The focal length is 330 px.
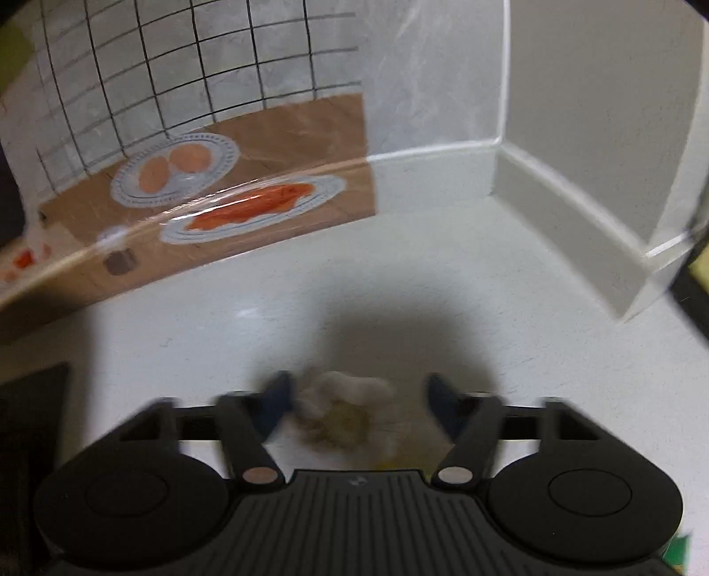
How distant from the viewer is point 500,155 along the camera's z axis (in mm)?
293

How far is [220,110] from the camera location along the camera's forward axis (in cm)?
20.8

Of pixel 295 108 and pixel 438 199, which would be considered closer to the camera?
pixel 295 108

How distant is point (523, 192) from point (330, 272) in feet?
0.661

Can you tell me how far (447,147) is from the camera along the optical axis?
0.289m

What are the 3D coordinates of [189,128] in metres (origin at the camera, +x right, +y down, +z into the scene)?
(-0.131, -0.132, 0.208)

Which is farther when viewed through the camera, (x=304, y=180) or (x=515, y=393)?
(x=304, y=180)

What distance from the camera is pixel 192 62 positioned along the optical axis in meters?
0.172

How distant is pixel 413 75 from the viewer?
23.3 centimetres

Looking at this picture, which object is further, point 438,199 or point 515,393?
point 438,199

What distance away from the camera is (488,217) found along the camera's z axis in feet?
0.988

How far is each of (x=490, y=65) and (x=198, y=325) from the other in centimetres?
35.0

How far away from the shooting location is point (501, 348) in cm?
20.4

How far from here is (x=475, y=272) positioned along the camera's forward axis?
253mm

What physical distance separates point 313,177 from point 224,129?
3.40 inches

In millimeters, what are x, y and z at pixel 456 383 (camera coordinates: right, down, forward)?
(60, 51, 192)

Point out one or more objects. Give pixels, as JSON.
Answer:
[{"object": "crumpled pale wad", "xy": [343, 414]}]

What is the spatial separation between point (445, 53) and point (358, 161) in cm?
13.0
